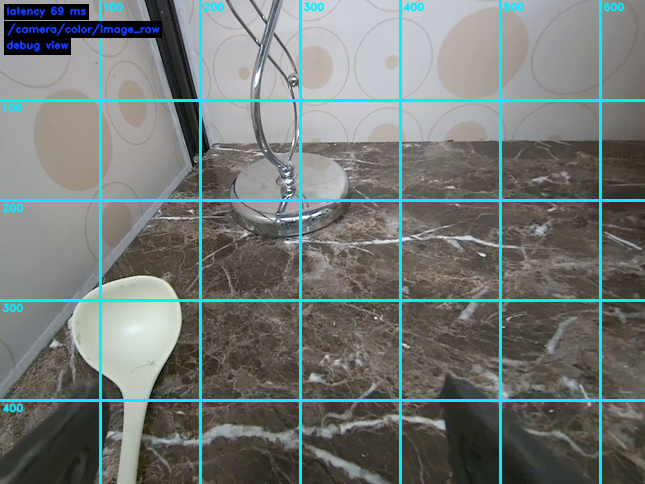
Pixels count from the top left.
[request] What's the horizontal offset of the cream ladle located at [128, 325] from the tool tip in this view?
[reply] Left 0.109 meters
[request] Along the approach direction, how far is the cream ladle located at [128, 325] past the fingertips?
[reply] 0.123 meters
